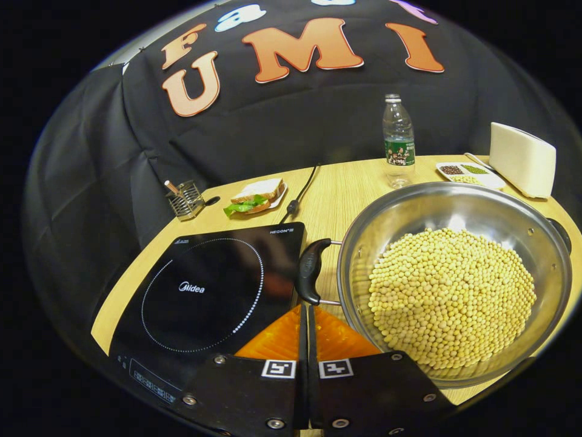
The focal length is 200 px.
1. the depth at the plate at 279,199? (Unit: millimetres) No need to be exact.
411 millimeters
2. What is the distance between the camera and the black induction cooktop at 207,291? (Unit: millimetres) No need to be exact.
188 millimeters
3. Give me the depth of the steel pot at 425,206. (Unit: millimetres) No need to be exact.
220 millimeters
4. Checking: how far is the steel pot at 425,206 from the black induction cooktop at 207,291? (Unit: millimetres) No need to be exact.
301 millimeters
